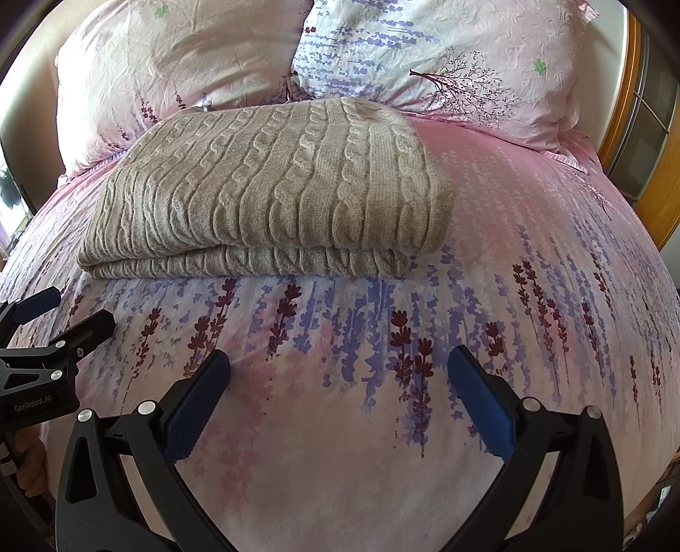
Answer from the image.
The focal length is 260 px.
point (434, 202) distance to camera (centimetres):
9.6
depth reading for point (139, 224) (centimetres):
11.2
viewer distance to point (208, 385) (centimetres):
8.3
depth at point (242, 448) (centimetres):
8.3
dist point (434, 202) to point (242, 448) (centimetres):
12.5
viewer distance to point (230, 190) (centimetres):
11.0
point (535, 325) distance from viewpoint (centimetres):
11.7
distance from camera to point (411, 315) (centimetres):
12.4
